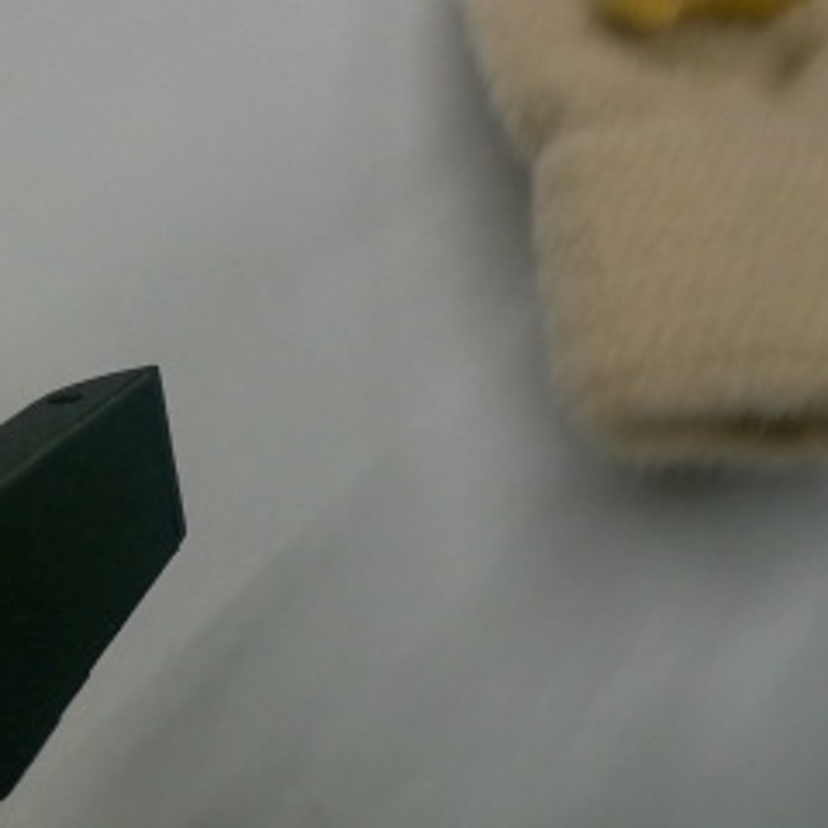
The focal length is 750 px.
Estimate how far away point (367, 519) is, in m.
0.133
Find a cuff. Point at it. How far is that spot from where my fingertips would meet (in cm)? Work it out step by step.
Where the fingertips would meet: at (567, 427), depth ≈ 11.2 cm
Cuff: at (757, 294), depth ≈ 11.0 cm
Forward = object depth − fingertip depth = 11.0 − 11.2 = -0.2 cm
Right of the fingertips ≈ 2.8 cm
Down from the fingertips ≈ -2.0 cm
Distance = √(forward² + right² + down²) = √((-0.2)² + 2.8² + (-2.0)²) = 3.4 cm
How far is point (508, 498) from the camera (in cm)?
13.7
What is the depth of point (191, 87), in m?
0.170
